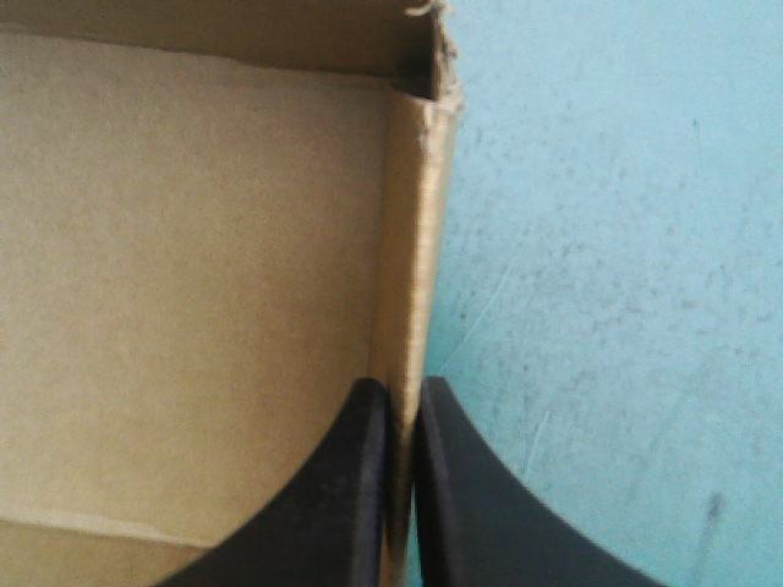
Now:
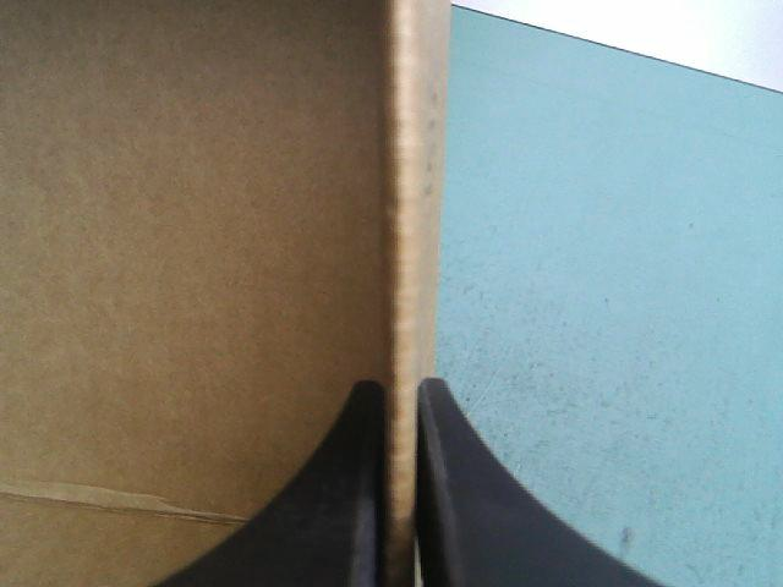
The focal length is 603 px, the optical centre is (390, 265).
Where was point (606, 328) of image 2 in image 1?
[696, 173]
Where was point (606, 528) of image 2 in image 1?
[684, 497]
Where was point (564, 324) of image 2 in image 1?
[624, 174]
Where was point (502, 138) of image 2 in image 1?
out of view
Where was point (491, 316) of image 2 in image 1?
[496, 170]
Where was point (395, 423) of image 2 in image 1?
moved
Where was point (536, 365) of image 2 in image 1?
[574, 249]
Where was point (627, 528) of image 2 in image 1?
[716, 495]
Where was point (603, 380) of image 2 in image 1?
[688, 266]
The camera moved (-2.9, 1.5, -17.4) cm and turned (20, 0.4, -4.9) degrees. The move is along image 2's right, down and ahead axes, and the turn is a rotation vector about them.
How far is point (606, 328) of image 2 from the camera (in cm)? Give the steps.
Same point in image 1: (696, 173)
Lens distortion: small
Corrected for the turn = (696, 173) rotated by (-20, -0.4, 4.9) degrees = (693, 412)
Disparity in x = 693 − 606 = 87 px
Pixels from centre = 693 − 390 = 303 px
Depth = (focal length × move right − pixels from centre × move ahead) ÷ disparity = (603 × (-2.9) − 303 × (-17.4)) ÷ 87 = (-1748.7 − (-5272.2)) ÷ 87 = 3523.5 ÷ 87 = 40.5 cm
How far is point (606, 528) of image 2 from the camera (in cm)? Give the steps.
Same point in image 1: (684, 497)
Lens distortion: small
Corrected for the turn = (684, 497) rotated by (-20, -0.4, 4.9) degrees = (714, 822)
Disparity in y = 822 − 528 = 294 px
Pixels from centre = 822 − 265 = 557 px
Depth = (focal length × move down − pixels from centre × move ahead) ÷ disparity = (603 × 1.5 − 557 × (-17.4)) ÷ 294 = (904.5 − (-9691.8)) ÷ 294 = 10596.3 ÷ 294 = 36.0 cm
